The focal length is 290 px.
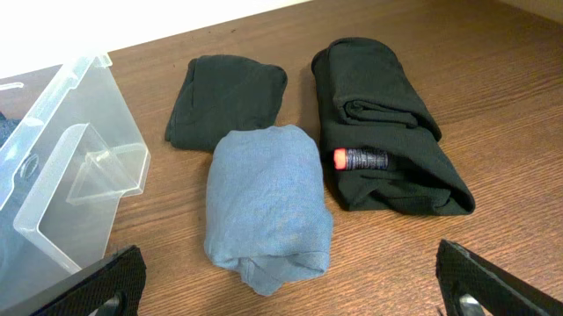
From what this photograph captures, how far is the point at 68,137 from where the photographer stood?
0.20 m

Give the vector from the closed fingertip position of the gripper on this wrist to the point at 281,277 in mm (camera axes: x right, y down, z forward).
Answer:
(2, 49, 101)

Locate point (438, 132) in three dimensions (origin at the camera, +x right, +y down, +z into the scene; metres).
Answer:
(0.155, -0.024, 0.276)

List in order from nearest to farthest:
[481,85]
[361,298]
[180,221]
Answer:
[361,298] < [180,221] < [481,85]

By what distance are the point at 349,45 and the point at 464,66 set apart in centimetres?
17.4

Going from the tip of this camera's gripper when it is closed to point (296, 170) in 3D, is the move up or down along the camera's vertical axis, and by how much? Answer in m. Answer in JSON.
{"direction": "up", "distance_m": 0.025}

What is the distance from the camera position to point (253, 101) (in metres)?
0.30

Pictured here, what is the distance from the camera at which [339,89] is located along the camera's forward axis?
0.27 m

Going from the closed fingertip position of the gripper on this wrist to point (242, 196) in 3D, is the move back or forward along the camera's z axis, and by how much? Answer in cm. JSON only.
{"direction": "forward", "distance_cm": 10.6}

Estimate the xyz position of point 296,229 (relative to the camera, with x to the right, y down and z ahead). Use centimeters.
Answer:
(1.1, 4.6, 18.2)

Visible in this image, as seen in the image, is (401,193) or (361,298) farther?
(401,193)

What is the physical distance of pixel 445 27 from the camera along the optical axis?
1.512ft

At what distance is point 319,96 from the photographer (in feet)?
1.06

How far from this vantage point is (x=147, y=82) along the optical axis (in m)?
0.44

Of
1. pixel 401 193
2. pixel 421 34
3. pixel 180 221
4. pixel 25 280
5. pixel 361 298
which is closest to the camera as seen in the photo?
pixel 25 280

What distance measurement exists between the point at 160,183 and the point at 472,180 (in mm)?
304

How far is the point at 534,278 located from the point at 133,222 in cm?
32.7

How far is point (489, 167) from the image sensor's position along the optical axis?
0.27 m

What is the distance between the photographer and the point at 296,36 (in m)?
0.49

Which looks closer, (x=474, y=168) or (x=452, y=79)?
(x=474, y=168)

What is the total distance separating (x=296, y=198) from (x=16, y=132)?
0.16 m

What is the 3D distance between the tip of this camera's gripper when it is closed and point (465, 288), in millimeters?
53

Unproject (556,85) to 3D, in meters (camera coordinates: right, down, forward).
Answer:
(0.329, -0.085, 0.336)

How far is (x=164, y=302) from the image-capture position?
0.709ft

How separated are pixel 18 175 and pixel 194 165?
0.17 metres

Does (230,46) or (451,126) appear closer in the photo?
(451,126)

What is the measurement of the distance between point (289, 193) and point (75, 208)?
0.16m
